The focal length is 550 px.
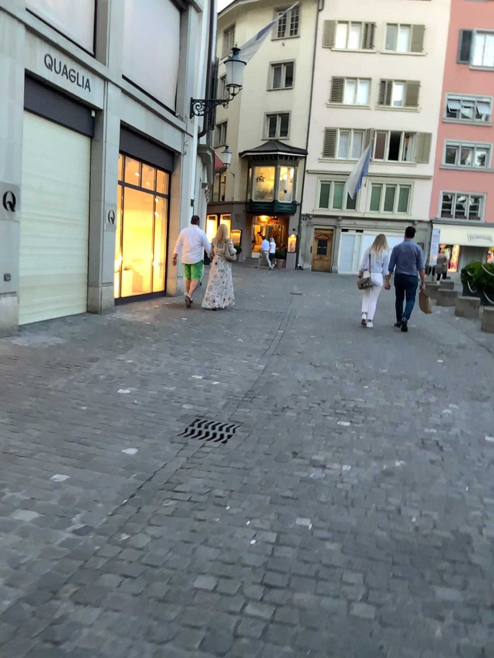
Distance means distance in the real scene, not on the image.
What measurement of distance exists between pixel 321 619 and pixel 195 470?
1401 mm

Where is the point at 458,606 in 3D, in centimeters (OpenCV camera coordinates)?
(79, 107, 205)

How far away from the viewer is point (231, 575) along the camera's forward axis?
2178 millimetres

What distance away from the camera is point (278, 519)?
2656 mm

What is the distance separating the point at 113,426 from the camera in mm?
3850

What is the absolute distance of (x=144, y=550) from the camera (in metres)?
2.34

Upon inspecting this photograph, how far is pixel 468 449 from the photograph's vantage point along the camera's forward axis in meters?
3.79

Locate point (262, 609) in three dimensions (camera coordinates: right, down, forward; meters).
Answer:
(0.06, 1.04, 1.98)

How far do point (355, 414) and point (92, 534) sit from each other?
2567 mm

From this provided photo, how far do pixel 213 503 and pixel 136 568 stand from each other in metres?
0.65

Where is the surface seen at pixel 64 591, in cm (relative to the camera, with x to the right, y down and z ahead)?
(-68, 101, 205)

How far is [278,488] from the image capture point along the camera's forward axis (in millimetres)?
3010

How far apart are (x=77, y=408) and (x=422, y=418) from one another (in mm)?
2718

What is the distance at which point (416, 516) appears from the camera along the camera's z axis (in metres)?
2.74

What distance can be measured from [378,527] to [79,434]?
203 centimetres

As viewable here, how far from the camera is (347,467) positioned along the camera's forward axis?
11.0 ft

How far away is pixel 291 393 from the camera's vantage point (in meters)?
4.98
